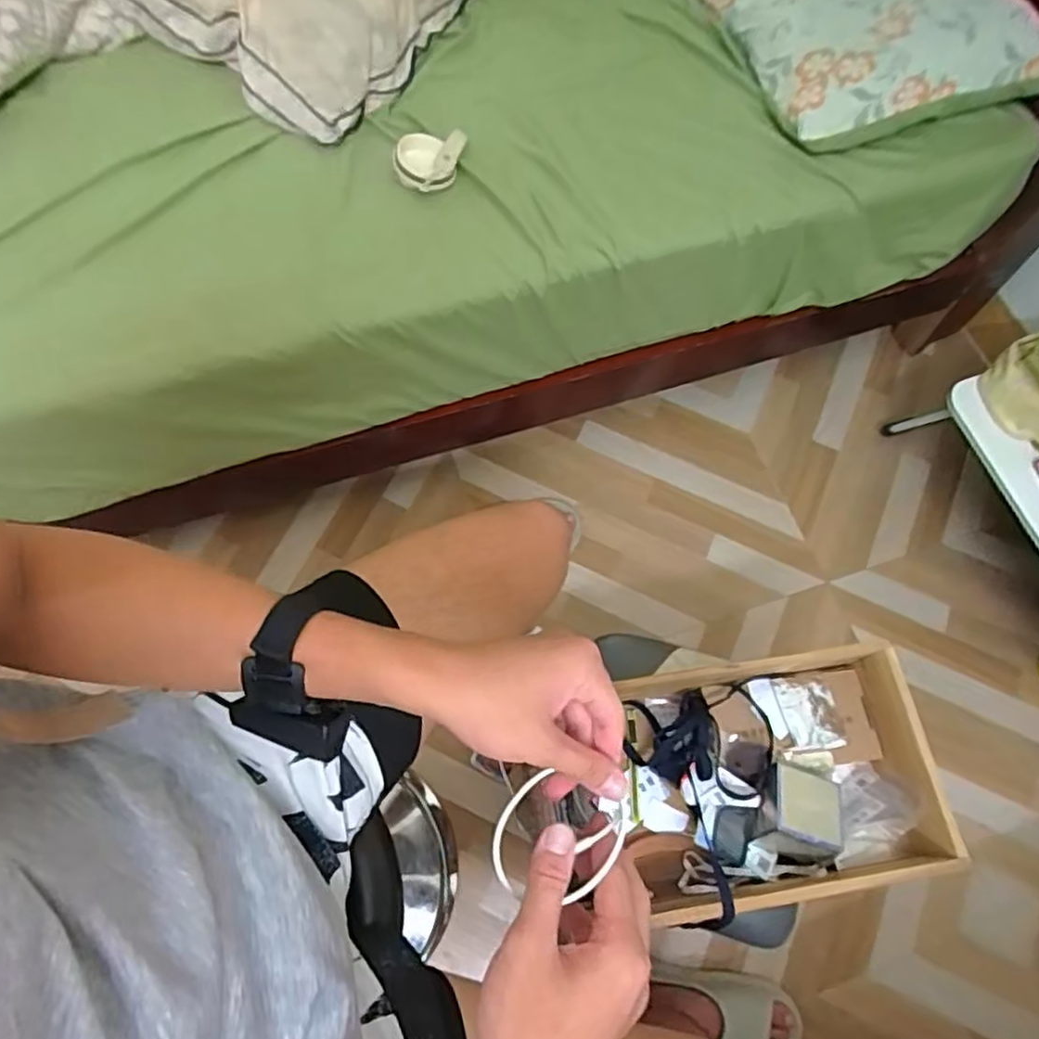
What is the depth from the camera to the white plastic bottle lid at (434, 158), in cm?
93.9
